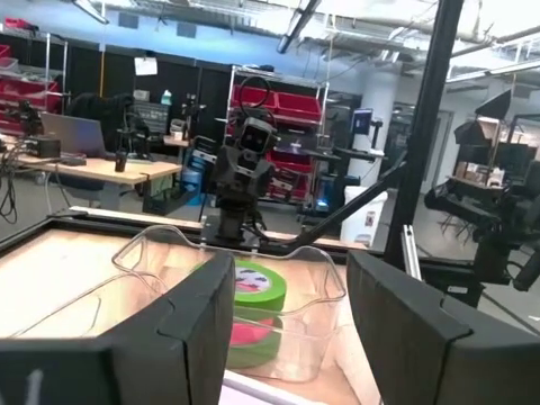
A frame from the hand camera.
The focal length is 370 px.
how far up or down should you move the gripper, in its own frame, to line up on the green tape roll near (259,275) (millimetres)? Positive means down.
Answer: +197
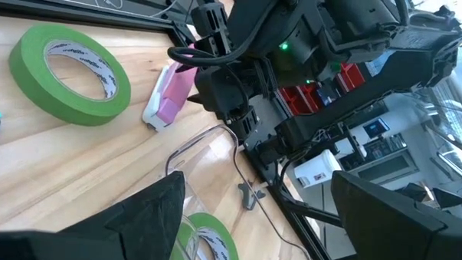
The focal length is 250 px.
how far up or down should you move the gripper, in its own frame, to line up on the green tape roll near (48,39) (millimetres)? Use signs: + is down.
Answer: -67
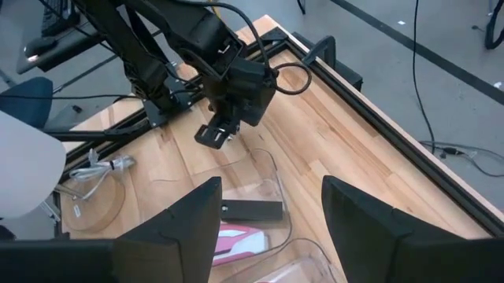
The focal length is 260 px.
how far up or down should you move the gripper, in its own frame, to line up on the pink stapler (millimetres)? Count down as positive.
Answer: +262
